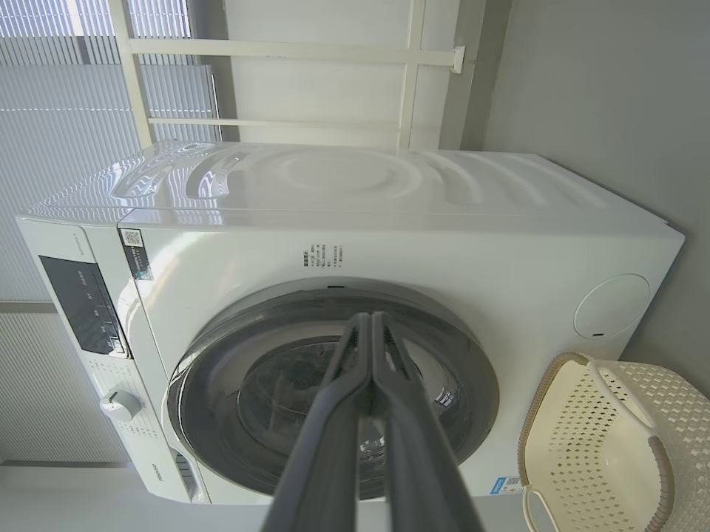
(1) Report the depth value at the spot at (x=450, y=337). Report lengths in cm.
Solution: 43.0 cm
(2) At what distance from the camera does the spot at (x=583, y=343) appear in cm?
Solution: 51.3 cm
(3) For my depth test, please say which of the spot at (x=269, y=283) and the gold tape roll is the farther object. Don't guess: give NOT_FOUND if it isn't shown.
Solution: NOT_FOUND
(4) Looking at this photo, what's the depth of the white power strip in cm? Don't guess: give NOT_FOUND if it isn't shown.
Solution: NOT_FOUND
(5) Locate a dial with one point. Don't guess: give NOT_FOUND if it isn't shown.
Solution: (x=120, y=406)
